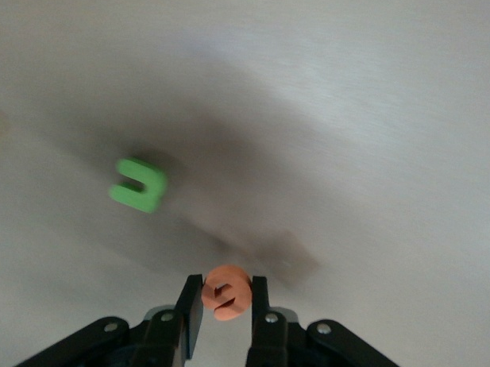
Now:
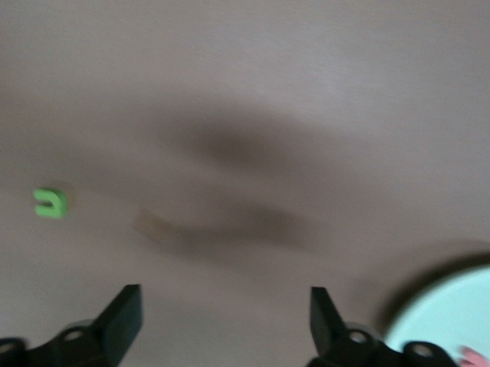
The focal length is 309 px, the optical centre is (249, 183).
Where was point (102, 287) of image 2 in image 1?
hidden
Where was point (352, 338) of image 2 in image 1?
on the gripper
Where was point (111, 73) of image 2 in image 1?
[327, 7]
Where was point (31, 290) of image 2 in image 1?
[48, 304]
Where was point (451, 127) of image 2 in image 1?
out of view
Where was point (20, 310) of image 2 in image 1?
[17, 330]
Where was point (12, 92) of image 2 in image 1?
out of view
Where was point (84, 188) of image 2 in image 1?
[203, 174]
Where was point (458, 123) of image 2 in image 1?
out of view
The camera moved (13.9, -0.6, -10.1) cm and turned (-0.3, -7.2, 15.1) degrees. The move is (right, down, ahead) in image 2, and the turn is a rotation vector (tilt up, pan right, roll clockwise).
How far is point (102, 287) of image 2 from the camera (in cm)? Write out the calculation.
In image 1: hidden, so can't triangulate
Depth ≈ 29.0 cm
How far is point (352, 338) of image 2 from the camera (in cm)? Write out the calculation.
In image 1: it moves with the camera, so can't triangulate
Depth ≈ 10.5 cm
